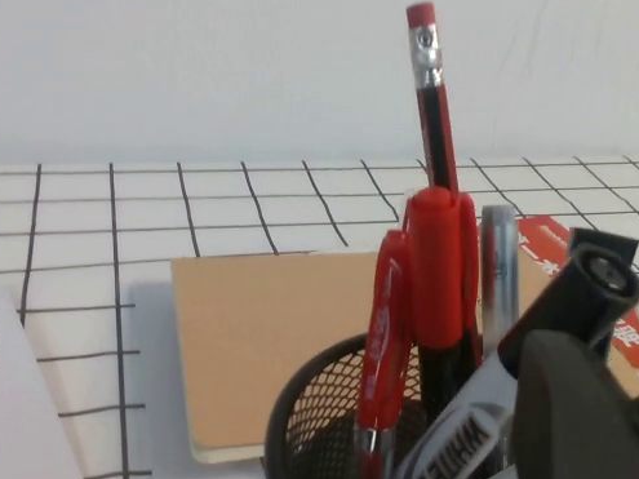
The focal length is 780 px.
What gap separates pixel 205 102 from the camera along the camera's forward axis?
576 millimetres

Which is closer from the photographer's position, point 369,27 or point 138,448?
point 138,448

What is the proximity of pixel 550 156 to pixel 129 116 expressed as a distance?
0.346 meters

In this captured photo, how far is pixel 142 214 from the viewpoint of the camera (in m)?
0.524

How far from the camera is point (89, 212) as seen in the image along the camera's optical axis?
0.520 meters

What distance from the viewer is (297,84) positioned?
583mm

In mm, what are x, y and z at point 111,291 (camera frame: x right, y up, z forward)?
(-117, -29, 448)

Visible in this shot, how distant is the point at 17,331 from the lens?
0.401 metres

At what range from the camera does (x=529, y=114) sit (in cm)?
63.8

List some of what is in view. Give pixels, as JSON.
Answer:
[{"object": "black-capped marker", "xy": [571, 300]}, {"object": "pencil", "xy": [431, 100]}, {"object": "silver pen", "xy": [498, 261]}]

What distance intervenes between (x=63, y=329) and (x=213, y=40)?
23.9 centimetres

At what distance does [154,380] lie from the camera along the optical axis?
387mm

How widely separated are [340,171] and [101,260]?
208 millimetres

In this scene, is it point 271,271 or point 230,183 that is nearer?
point 271,271

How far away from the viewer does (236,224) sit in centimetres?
52.3

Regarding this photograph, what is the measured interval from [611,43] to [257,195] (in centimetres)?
30.7

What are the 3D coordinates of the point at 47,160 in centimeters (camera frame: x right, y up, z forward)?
(-19.7, 5.7, 57.4)

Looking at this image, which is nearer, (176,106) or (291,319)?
(291,319)
